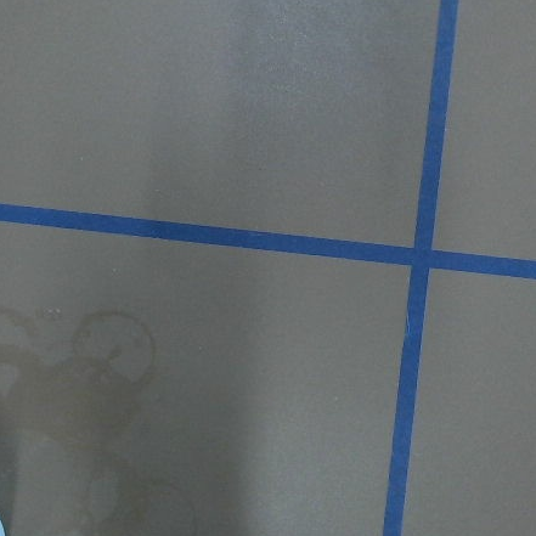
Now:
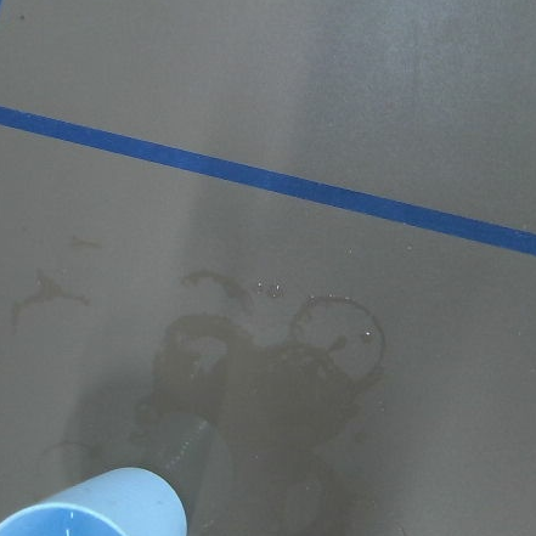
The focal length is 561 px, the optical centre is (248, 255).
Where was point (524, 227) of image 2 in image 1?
[257, 228]
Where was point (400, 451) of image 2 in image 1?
[180, 435]
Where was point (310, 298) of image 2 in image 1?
[86, 316]
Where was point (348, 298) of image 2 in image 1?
[119, 311]
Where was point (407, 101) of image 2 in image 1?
[146, 131]
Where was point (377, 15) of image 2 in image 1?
[111, 57]
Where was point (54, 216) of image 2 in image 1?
out of view
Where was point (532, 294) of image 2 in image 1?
[271, 284]
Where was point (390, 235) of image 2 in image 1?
[147, 250]
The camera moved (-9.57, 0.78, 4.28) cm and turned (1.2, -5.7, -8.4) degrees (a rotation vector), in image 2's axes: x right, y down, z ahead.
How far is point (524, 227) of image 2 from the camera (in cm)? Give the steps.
Same point in image 1: (257, 228)
Lens distortion: small
Corrected for the turn = (257, 228) rotated by (-1.2, 5.7, 8.4) degrees = (316, 245)
Parallax in x = 316 - 524 = -208 px
Pixels from centre = 316 - 248 = 68 px
Depth = (focal length * move right - pixels from centre * move ahead) / parallax = (561 * (-9.57) - 68 * 4.28) / (-208) = (-5368.77 - 291.04) / (-208) = -5659.81 / (-208) = 27.2 cm
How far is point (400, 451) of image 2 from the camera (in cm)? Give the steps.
Same point in image 1: (180, 435)
Lens distortion: small
Corrected for the turn = (180, 435) rotated by (-1.2, 5.7, 8.4) degrees = (209, 438)
Parallax in x = 209 - 400 = -191 px
Pixels from centre = 209 - 248 = -39 px
Depth = (focal length * move right - pixels from centre * move ahead) / parallax = (561 * (-9.57) - (-39) * 4.28) / (-191) = (-5368.77 - (-166.92)) / (-191) = -5201.85 / (-191) = 27.2 cm
